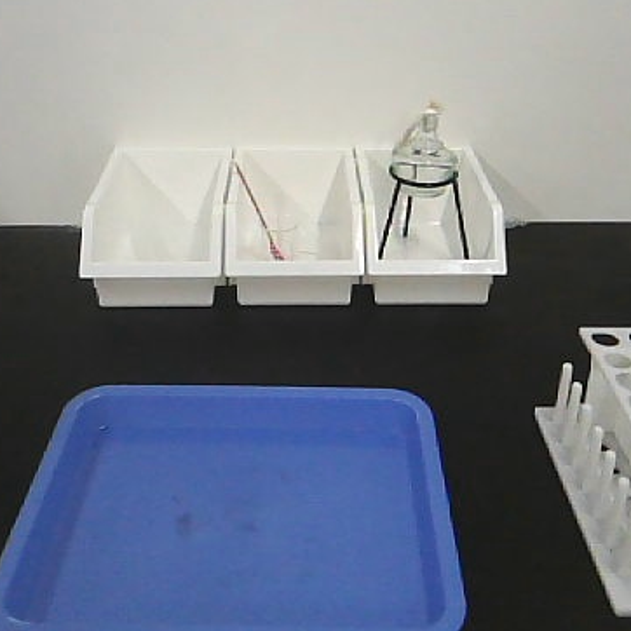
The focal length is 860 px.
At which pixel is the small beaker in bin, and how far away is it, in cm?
(274, 239), 107.1 cm
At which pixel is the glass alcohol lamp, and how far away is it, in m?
(419, 162), 1.027 m
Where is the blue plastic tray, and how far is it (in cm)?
(135, 490), 72.7 cm
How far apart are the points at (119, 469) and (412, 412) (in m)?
0.265
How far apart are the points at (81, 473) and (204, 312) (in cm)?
27.7
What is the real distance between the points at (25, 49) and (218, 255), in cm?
37.9
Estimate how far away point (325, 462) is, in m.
0.760
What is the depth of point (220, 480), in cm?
73.4
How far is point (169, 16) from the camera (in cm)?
104.7
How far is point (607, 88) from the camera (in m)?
1.104
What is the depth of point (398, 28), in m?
1.064
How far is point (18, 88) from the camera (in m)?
1.092
